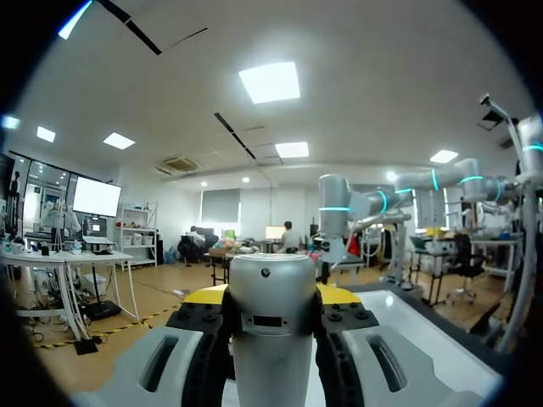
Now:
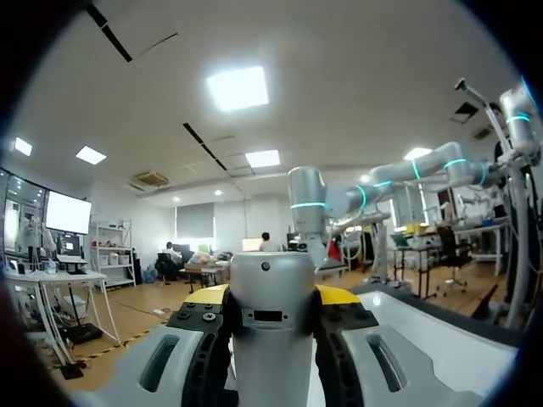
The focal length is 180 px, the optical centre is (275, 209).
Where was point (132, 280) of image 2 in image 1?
[154, 260]
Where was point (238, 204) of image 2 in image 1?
[265, 192]
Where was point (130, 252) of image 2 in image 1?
[154, 233]
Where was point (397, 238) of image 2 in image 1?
[416, 240]
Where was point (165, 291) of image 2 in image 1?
[185, 272]
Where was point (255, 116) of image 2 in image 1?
[286, 109]
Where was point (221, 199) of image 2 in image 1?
[247, 186]
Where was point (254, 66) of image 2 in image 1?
[286, 62]
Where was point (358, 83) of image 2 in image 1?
[388, 83]
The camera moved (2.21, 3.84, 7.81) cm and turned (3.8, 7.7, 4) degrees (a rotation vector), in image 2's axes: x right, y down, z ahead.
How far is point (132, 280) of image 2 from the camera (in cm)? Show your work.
In image 1: (154, 260)
Lens distortion: too large to triangulate
Estimated depth ~ 322.3 cm
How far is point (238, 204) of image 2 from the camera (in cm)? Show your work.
In image 1: (265, 192)
Lens distortion: small
With the camera's turn undone = (265, 192) rotated by (-3.8, -7.7, -4) degrees = (240, 205)
Disparity in x = 240 - 238 = 2 px, too small to triangulate
Estimated depth ~ 507.2 cm
